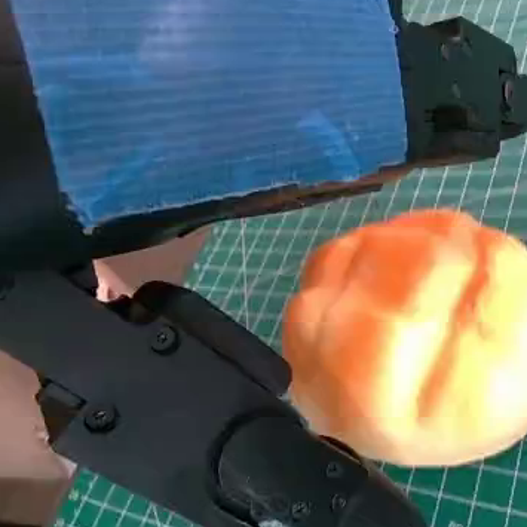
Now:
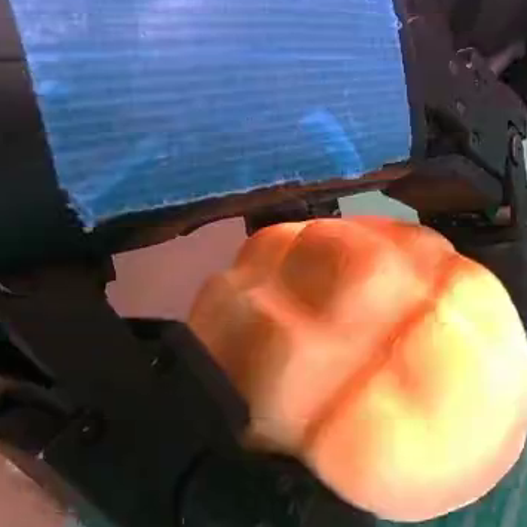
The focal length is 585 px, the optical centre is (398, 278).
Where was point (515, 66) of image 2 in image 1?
out of view
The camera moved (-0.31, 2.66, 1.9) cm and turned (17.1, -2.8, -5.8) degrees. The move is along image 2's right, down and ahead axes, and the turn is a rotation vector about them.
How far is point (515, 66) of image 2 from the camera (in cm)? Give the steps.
In image 1: out of view, so can't triangulate
Depth by eye ≈ 130.0 cm
